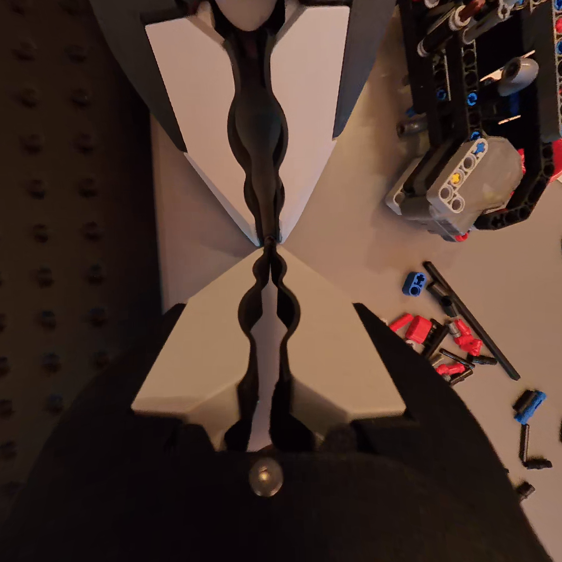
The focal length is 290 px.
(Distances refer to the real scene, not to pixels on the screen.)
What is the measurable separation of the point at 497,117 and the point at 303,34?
0.111 metres

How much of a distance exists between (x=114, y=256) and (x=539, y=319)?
0.840 feet

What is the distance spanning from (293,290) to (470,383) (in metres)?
0.157

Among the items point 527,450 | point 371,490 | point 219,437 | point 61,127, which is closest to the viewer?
point 371,490

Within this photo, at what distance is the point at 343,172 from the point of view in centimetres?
17.3

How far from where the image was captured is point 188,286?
0.165 meters

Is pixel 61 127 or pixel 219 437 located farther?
pixel 61 127

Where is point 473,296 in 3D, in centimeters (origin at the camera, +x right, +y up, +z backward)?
(11.9, -1.0, -18.6)

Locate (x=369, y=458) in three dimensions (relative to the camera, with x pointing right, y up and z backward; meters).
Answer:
(0.016, -0.032, -0.053)

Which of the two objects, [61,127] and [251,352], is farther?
[61,127]

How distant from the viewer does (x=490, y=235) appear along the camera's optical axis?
185 mm

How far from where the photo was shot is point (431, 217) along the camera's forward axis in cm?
14.2

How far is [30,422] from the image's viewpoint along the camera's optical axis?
0.139 metres

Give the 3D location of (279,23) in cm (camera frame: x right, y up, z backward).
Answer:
(-0.1, 10.1, -11.2)

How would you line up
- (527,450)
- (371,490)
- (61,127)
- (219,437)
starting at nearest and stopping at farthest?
(371,490) → (219,437) → (61,127) → (527,450)

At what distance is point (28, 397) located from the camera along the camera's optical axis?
13.8 cm

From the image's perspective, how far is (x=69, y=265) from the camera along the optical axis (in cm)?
13.8

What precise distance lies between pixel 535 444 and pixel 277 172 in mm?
237

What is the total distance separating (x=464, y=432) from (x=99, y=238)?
0.160 metres

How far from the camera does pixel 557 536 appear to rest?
0.202 m

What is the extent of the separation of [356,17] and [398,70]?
10.4 centimetres

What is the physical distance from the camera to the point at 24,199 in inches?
5.26

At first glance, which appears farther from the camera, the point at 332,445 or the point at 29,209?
the point at 29,209
